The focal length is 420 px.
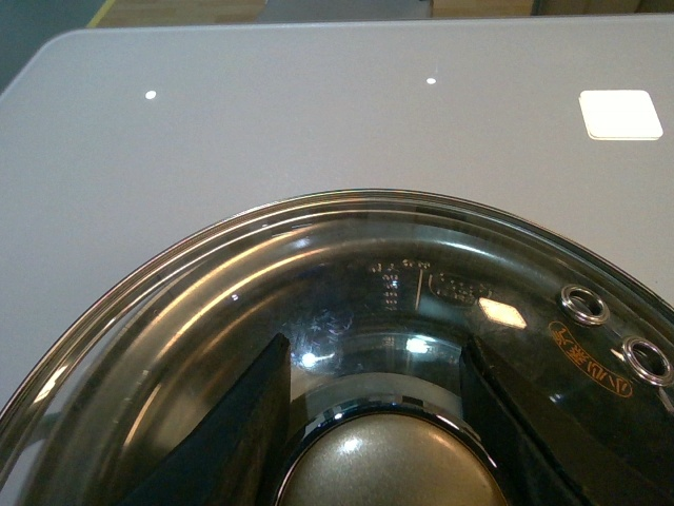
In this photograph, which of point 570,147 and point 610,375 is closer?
point 610,375

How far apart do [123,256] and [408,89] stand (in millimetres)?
331

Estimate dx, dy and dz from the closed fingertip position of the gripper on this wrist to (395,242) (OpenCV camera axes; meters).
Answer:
(0.016, -0.028, 0.075)

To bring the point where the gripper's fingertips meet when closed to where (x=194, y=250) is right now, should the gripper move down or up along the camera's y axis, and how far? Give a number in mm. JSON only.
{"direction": "up", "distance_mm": 25}

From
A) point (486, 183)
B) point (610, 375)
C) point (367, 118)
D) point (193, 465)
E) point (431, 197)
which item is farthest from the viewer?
point (367, 118)

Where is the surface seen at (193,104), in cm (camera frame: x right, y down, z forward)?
(-16.2, -17.5, 47.5)

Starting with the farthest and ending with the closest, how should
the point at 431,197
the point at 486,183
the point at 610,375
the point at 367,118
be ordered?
the point at 367,118 > the point at 486,183 > the point at 431,197 > the point at 610,375

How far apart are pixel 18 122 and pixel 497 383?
608mm

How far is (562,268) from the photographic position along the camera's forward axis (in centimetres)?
16.1

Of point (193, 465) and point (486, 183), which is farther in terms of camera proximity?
point (486, 183)

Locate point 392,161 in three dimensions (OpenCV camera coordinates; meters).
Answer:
(0.053, -0.092, 0.398)

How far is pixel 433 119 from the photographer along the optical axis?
424 millimetres

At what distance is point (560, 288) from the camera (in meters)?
0.158

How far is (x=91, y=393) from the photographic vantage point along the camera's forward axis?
144mm

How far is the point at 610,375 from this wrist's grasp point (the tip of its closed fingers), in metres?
0.091

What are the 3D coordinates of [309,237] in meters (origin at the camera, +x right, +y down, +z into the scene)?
(-0.012, -0.009, 0.180)

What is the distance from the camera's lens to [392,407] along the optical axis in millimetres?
83

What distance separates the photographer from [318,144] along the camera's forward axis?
1.373ft

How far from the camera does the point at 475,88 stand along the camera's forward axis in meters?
0.443

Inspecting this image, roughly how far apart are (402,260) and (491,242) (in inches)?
1.43

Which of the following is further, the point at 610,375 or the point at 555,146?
the point at 555,146

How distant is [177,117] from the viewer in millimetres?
466

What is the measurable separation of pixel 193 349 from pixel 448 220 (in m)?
0.117

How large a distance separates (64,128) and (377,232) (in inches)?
18.31

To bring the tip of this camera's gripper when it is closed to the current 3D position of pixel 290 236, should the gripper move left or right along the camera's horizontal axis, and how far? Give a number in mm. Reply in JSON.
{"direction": "left", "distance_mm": 29}

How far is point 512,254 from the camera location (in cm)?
16.7

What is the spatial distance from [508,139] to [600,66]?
0.155m
